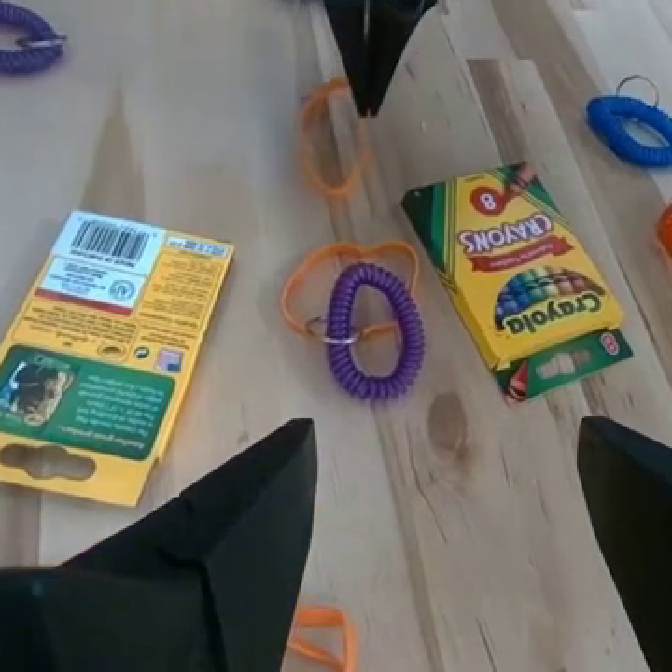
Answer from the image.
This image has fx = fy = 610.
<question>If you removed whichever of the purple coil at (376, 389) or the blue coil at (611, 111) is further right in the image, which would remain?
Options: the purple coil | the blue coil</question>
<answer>the purple coil</answer>
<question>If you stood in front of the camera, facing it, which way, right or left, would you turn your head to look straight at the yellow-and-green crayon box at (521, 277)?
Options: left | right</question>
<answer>left</answer>
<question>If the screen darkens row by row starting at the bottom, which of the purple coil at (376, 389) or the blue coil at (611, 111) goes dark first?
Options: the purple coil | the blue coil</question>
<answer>the purple coil</answer>
